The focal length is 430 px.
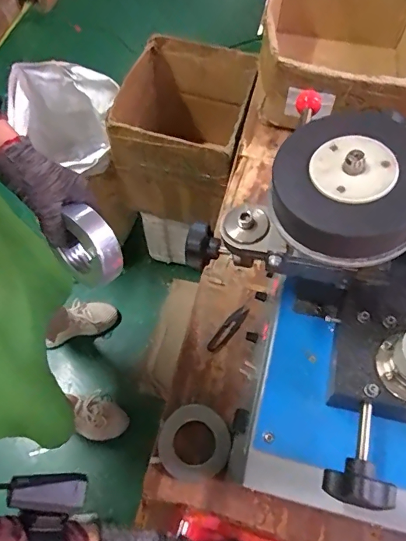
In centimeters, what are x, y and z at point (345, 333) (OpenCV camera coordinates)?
(15.4, 6.7, 45.8)

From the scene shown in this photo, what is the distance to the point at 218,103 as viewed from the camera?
1.142 metres

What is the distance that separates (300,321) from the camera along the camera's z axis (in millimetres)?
538

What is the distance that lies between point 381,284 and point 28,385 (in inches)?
21.18

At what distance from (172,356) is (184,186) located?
1.843 ft

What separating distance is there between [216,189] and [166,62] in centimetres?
38.4

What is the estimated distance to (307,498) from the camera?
1.482 ft

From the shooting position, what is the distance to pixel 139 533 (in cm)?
42.9

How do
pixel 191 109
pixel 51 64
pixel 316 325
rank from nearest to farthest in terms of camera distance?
pixel 316 325
pixel 51 64
pixel 191 109

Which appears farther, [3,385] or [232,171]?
[232,171]

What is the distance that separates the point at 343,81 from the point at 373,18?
35.5 cm

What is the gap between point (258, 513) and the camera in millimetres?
610

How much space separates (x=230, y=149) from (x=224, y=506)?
26.12 inches

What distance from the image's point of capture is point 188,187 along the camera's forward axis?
3.673 ft

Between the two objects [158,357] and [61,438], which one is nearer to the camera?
[61,438]

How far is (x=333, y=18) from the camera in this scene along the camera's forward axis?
3.321ft

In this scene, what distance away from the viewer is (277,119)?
0.895 metres

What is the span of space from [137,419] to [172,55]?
1.164 meters

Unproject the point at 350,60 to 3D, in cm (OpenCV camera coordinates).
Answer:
(37.0, -52.5, 106.4)

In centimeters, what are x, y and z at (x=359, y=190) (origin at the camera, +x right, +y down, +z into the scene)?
(12.7, -6.5, 34.4)

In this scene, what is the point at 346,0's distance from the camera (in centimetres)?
96.6

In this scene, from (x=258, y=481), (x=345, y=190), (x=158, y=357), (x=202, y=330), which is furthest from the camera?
(x=158, y=357)

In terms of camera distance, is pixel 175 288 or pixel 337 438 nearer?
pixel 337 438
